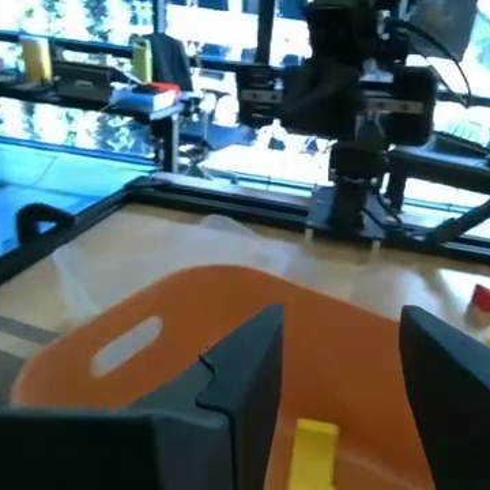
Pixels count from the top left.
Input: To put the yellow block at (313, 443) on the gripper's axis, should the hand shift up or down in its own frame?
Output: Down.
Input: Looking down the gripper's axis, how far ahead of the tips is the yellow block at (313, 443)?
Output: Roughly 155 millimeters.
